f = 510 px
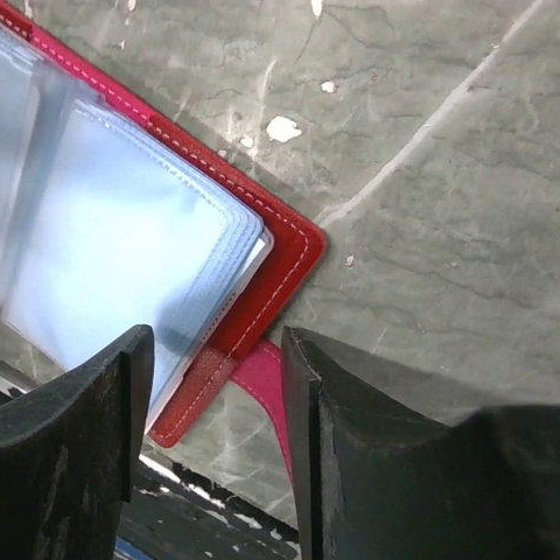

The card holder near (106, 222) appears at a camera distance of 153 mm.
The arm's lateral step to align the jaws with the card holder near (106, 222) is 34 mm to the left.
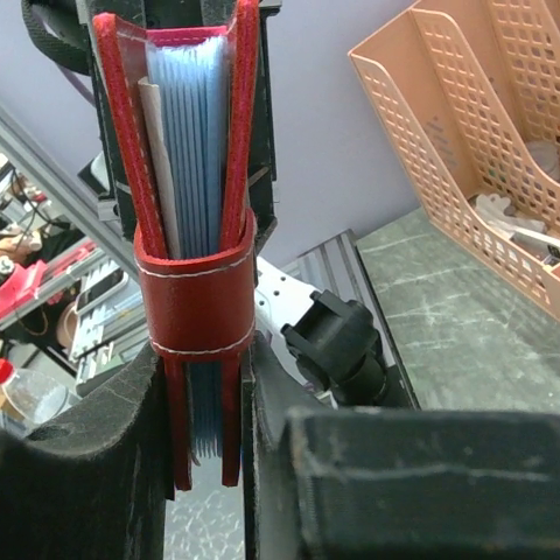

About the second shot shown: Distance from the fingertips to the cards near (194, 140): 73 mm.
